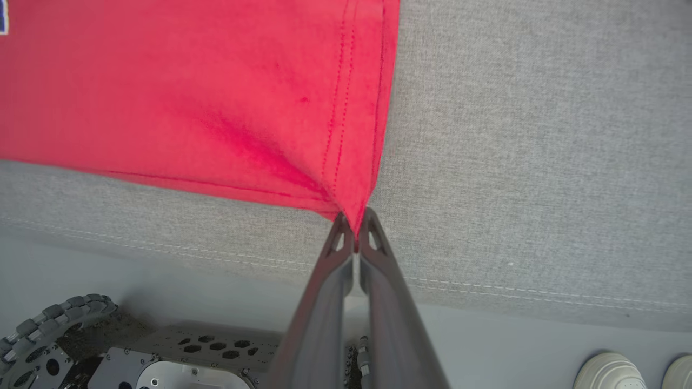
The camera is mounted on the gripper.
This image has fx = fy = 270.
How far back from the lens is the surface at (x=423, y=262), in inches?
6.0 inches.
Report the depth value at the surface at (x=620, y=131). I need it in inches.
5.4 inches.
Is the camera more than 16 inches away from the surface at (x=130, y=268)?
No.
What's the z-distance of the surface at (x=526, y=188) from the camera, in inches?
5.6 inches.
